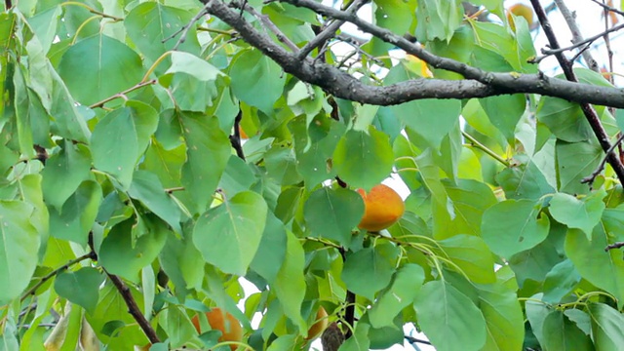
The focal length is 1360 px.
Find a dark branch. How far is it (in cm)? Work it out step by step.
Pixel: (56, 273)
Opposite edges: (20, 298), (93, 252)
Span in the image = √((93 - 20)² + (298 - 252)²) = 86 px
Actual span ≈ 7.2 cm
Depth = focal length · actual span / span in the image = 1360 · 7.2 / 86 = 113.9 cm
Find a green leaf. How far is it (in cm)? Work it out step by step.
Pixel: (292, 282)
Opposite edges: (290, 232), (300, 332)
Span in the image = √((300 - 290)² + (332 - 232)²) = 100 px
Actual span ≈ 7.7 cm
Depth = focal length · actual span / span in the image = 1360 · 7.7 / 100 = 104.7 cm
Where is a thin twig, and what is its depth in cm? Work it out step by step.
Pixel: (348, 301)
Opposite edges: (343, 248), (350, 336)
Span in the image = √((350 - 343)² + (336 - 248)²) = 88 px
Actual span ≈ 8.0 cm
Depth = focal length · actual span / span in the image = 1360 · 8.0 / 88 = 123.6 cm
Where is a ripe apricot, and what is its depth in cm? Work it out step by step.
Pixel: (380, 208)
Opposite edges: (367, 229), (392, 189)
Span in the image = √((392 - 367)² + (229 - 189)²) = 47 px
Actual span ≈ 4.1 cm
Depth = focal length · actual span / span in the image = 1360 · 4.1 / 47 = 118.6 cm
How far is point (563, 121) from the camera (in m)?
1.18
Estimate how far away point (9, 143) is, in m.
0.97
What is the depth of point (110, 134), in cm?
96.4
